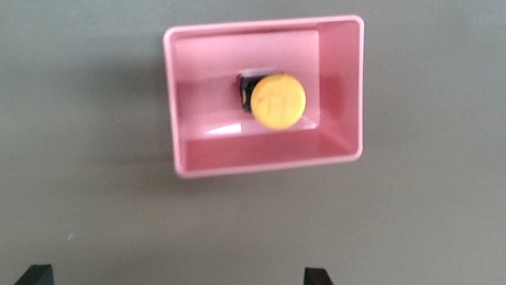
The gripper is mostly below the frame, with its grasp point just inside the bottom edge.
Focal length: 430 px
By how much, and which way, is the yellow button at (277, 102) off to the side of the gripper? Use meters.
0.059 m right
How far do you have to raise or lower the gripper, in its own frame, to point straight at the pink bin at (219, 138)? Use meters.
0.021 m up
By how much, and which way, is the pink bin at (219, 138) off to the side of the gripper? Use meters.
0.021 m right
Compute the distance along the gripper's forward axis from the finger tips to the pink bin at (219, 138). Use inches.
8.7 in
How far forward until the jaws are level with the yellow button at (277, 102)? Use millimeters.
142 mm
